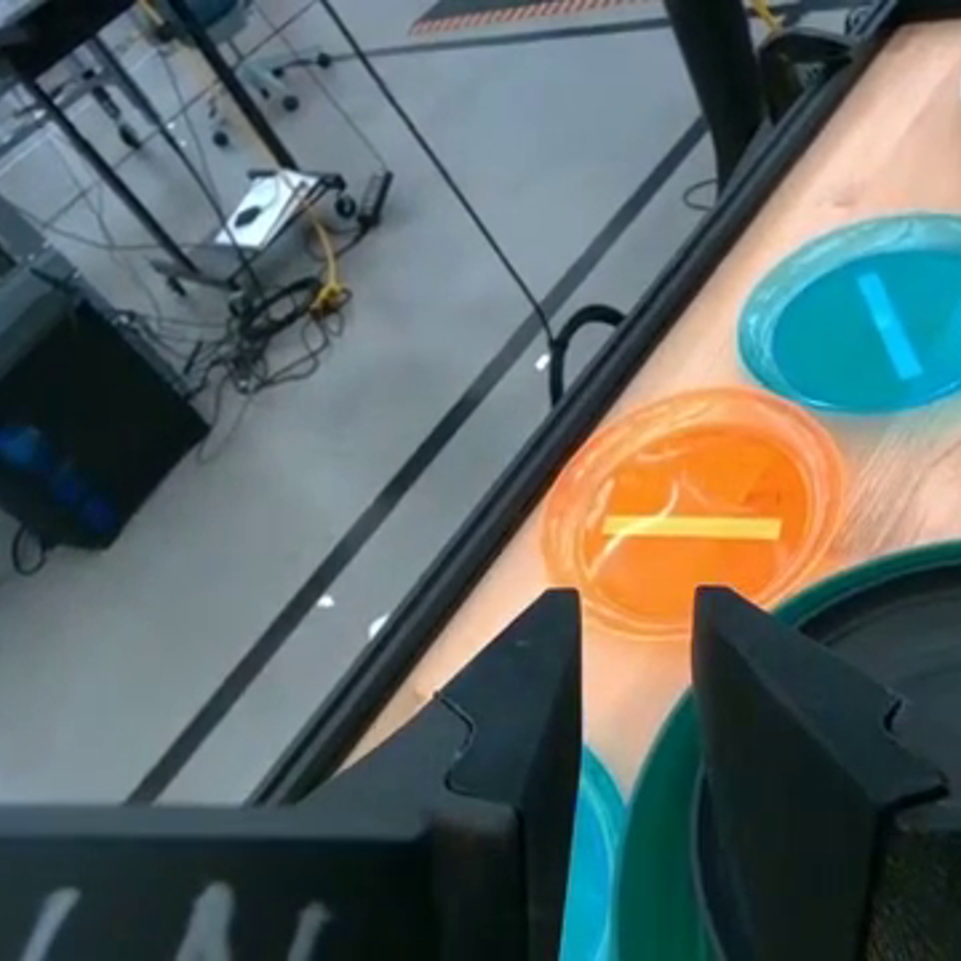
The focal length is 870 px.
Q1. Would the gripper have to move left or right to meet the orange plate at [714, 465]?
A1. Right, that's it.

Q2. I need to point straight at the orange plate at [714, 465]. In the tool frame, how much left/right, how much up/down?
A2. Move 76 mm right and 92 mm down.

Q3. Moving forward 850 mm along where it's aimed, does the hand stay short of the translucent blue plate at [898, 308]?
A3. Nope.

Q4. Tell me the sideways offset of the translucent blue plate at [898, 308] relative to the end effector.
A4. That's 183 mm right.

